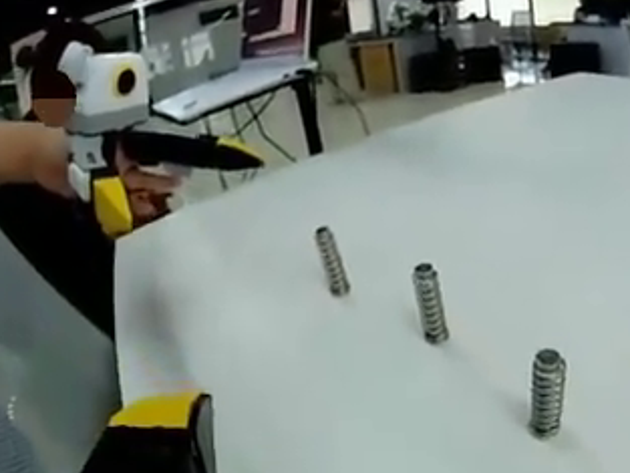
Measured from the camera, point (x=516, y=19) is 4679 millimeters away.
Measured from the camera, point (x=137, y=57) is 331 millimeters away.
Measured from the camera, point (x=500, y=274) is 312 millimeters away.
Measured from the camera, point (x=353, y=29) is 5436 millimeters away.
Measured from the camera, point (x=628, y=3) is 3387 millimeters away.
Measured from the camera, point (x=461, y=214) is 419 millimeters away.
